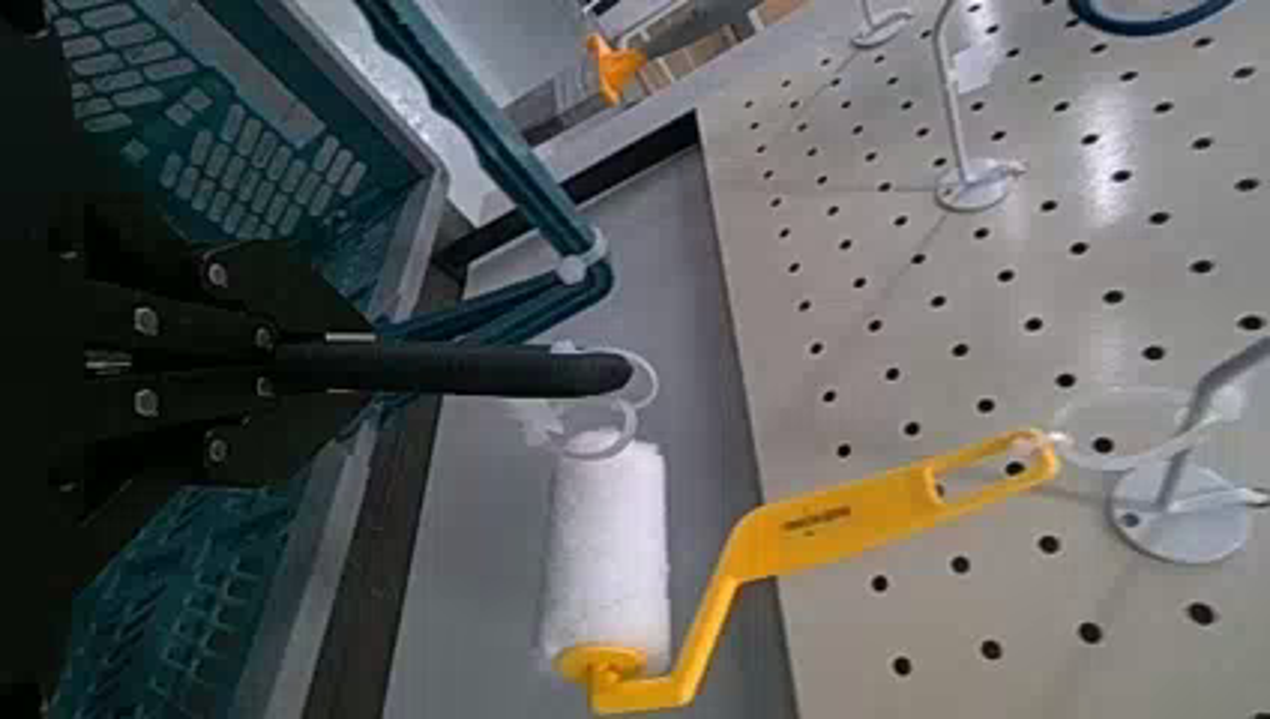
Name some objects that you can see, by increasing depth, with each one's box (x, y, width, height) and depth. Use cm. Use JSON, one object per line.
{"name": "yellow paint roller", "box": [545, 428, 515, 285], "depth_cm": 18.7}
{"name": "white pegboard", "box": [698, 0, 572, 719], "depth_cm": 30.4}
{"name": "white metal hook", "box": [932, 0, 92, 213], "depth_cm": 31.2}
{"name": "teal plastic basket", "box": [48, 0, 398, 719], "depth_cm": 32.4}

